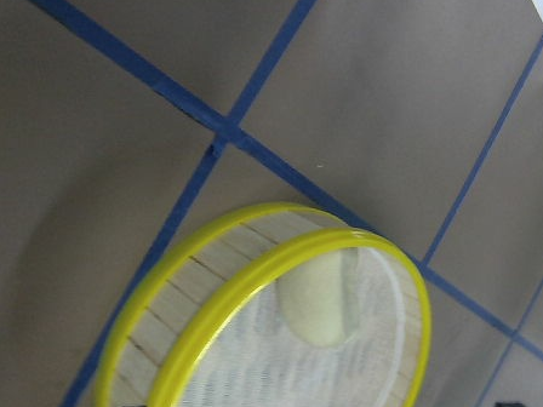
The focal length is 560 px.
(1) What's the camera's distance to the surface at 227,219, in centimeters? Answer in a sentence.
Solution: Along the camera's viewing axis, the surface at 227,219 is 32.3 centimeters out.
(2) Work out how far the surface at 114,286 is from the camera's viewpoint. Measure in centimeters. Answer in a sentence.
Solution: Seen from the camera, the surface at 114,286 lies at a depth of 30.3 centimeters.
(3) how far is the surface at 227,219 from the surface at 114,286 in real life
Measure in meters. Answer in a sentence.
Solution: The surface at 114,286 and the surface at 227,219 are 0.072 meters apart.
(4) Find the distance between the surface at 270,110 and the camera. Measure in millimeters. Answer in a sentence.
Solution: The camera sees the surface at 270,110 at a depth of 333 millimeters.
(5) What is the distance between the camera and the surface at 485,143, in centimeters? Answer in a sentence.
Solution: The z-distance from the camera to the surface at 485,143 is 48.3 centimeters.
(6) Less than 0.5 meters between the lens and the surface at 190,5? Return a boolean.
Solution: true
